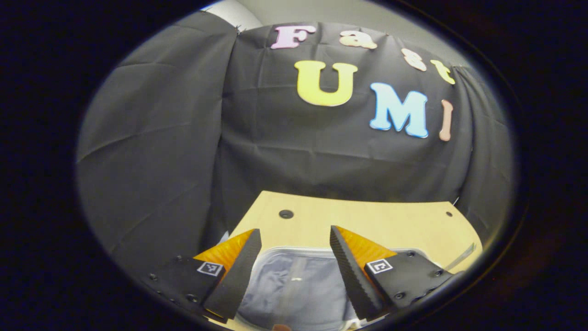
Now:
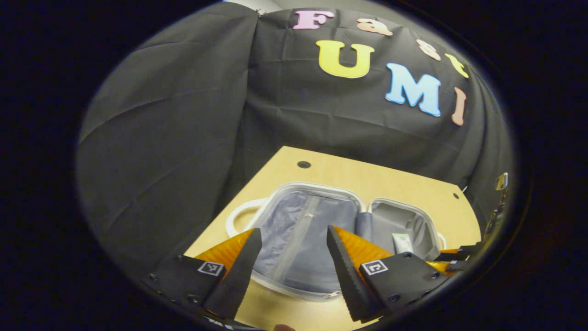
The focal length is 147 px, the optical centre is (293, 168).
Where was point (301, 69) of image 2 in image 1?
[279, 99]
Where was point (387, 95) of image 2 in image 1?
[372, 122]
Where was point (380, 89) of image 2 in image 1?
[364, 115]
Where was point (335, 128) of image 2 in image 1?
[317, 165]
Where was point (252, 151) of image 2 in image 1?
[230, 191]
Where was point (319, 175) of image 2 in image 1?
[303, 226]
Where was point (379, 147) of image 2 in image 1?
[365, 180]
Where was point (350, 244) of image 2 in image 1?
on the gripper
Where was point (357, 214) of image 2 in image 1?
hidden
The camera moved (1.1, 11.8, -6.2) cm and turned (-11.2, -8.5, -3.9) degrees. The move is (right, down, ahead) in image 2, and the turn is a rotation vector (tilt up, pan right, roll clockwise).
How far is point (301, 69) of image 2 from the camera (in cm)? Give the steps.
Same point in image 1: (279, 99)
Lens distortion: too large to triangulate
Depth ≈ 73.4 cm
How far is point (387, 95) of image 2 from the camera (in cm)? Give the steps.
Same point in image 1: (372, 122)
Lens distortion: too large to triangulate
Depth ≈ 65.1 cm
